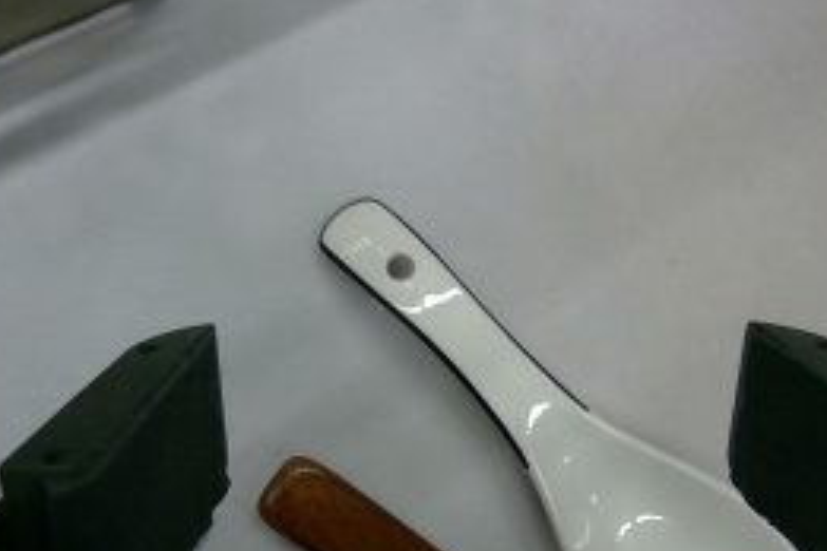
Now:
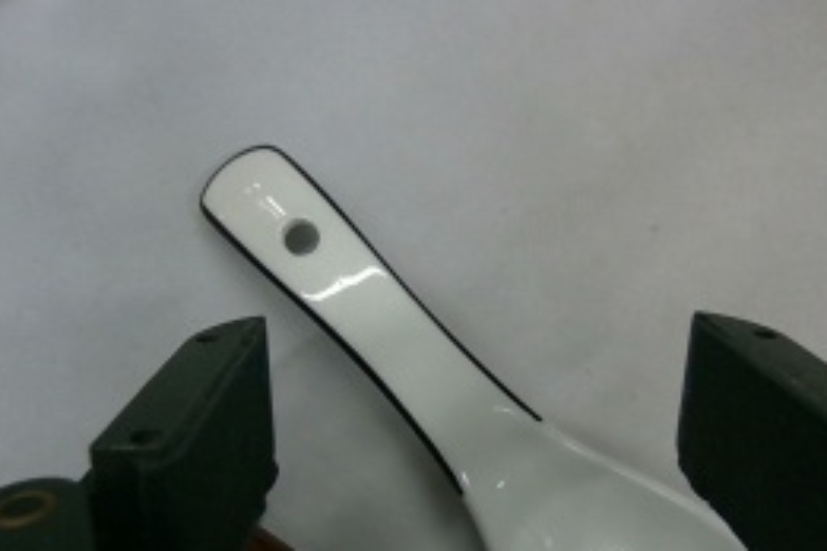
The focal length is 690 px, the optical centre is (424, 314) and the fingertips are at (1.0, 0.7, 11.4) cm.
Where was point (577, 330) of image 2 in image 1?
[613, 341]
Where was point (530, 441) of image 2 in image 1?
[581, 427]
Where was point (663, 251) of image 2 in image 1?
[680, 280]
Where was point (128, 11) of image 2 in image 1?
[262, 98]
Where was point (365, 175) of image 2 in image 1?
[445, 220]
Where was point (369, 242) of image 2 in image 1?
[452, 270]
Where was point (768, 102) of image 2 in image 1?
[760, 162]
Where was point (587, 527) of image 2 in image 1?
[629, 500]
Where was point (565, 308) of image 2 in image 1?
[603, 324]
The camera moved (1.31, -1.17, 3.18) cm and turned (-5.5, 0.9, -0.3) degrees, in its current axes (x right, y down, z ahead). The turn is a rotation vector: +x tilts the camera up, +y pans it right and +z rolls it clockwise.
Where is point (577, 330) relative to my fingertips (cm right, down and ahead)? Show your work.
Same point in image 1: (613, 341)
Lens distortion: small
Without the rotation = (613, 341) rotated by (5.5, -0.9, 0.3) degrees = (602, 276)
Parallax in y = 276 − 330 = -54 px
Pixels from centre = 276 − 314 = -38 px
Depth = (focal length × move down − pixels from centre × move ahead) ÷ parallax = (690 × (-1.17) − (-38) × 3.18) ÷ (-54) = (-807.3 − (-120.84)) ÷ (-54) = -686.46 ÷ (-54) = 12.7 cm
Right of the camera = (x − centre x) × depth ÷ focal length = (577 − 424) × 12.7 ÷ 690 = 2.8 cm
Down from the camera = (y − centre y) × depth ÷ focal length = (330 − 314) × 12.7 ÷ 690 = 0.3 cm
Offset = (right, down, depth) − fingertips = (2.8, 0.3, 12.7) − (1.0, 0.7, 11.4) = (1.8, -0.4, 1.3) cm
Between the fingers? maybe
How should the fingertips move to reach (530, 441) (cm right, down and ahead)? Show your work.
Same point in image 1: (581, 427)
Lens distortion: small
Without the rotation = (581, 427) rotated by (5.5, -0.9, 0.3) degrees = (568, 360)
Parallax in y = 360 − 441 = -81 px
Pixels from centre = 360 − 314 = 46 px
Depth = (focal length × move down − pixels from centre × move ahead) ÷ parallax = (690 × (-1.17) − 46 × 3.18) ÷ (-81) = (-807.3 − 146.28) ÷ (-81) = -953.58 ÷ (-81) = 11.8 cm
Right of the camera = (x − centre x) × depth ÷ focal length = (530 − 424) × 11.8 ÷ 690 = 1.8 cm
Down from the camera = (y − centre y) × depth ÷ focal length = (441 − 314) × 11.8 ÷ 690 = 2.2 cm
Offset = (right, down, depth) − fingertips = (1.8, 2.2, 11.8) − (1.0, 0.7, 11.4) = (0.8, 1.5, 0.4) cm
Between the fingers? maybe
